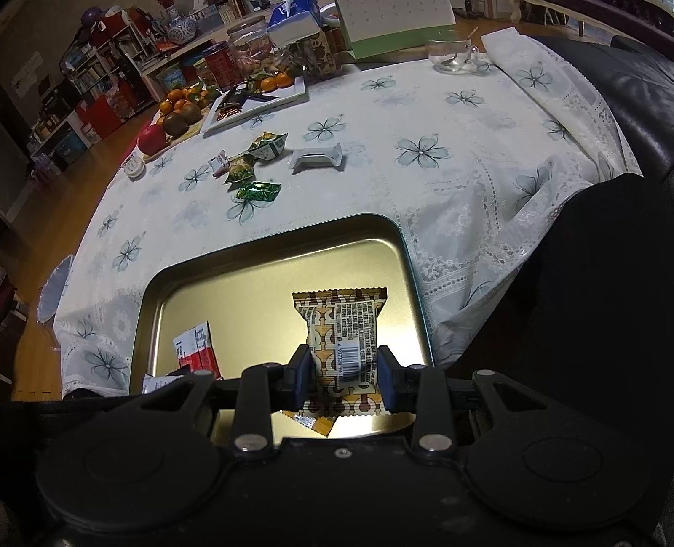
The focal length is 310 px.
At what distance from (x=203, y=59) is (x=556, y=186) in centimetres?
93.5

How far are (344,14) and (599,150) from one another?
0.56 metres

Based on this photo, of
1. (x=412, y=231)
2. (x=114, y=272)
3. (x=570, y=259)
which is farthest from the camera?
(x=114, y=272)

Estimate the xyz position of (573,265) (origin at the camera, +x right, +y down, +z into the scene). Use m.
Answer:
(0.167, -0.008, 0.188)

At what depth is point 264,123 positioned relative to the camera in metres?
0.56

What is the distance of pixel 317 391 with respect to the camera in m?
0.14

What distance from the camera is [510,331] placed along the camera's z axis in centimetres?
23.5

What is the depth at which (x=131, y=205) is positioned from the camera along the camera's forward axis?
54.6cm

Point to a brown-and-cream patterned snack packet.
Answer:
(343, 333)

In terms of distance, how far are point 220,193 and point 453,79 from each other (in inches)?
19.34

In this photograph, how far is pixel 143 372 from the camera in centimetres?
29.7

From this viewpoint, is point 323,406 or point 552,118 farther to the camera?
point 552,118

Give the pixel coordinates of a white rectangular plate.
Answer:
(253, 105)

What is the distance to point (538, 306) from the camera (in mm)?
213

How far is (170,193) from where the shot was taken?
514mm

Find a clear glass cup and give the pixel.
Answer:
(451, 53)

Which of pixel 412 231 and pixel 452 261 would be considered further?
pixel 412 231

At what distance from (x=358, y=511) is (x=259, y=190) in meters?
0.42

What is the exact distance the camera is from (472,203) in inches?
12.66

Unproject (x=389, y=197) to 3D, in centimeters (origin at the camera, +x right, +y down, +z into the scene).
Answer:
(5.2, -9.4, 36.8)
